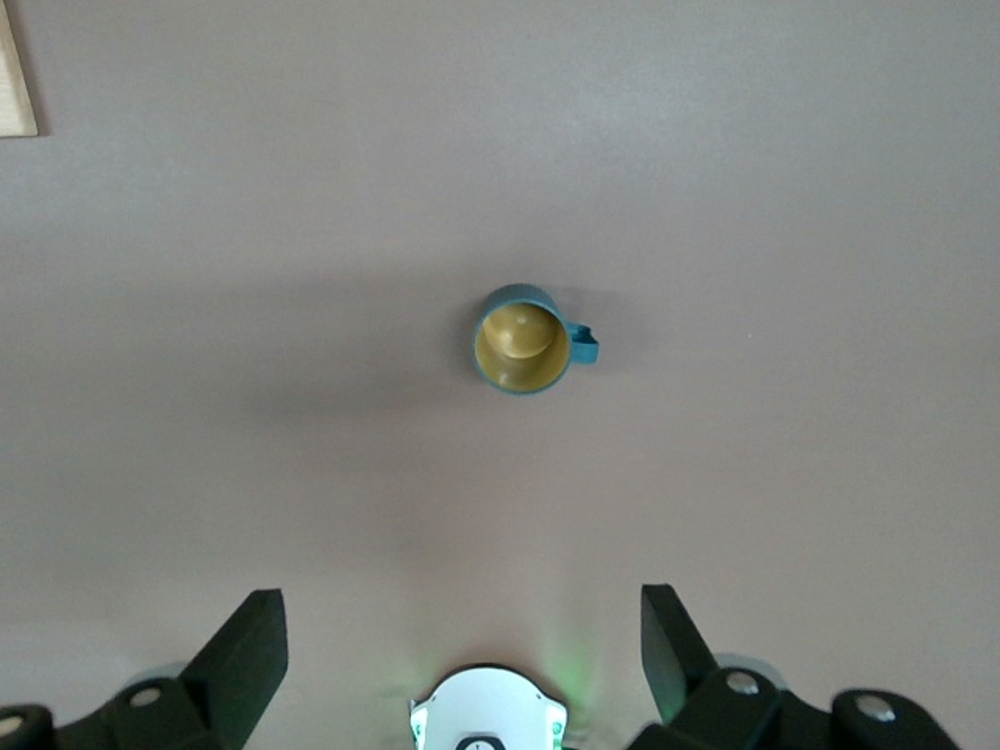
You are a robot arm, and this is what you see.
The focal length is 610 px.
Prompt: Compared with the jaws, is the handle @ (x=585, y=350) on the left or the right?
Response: Right.

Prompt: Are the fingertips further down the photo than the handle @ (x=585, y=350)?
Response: Yes.

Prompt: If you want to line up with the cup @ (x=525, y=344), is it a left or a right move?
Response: Right.

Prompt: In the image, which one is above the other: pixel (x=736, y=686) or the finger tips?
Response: The finger tips.

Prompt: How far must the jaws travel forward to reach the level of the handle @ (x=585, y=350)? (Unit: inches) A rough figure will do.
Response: 14 in.

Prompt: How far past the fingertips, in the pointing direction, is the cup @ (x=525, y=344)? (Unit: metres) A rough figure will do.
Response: 0.43 m.

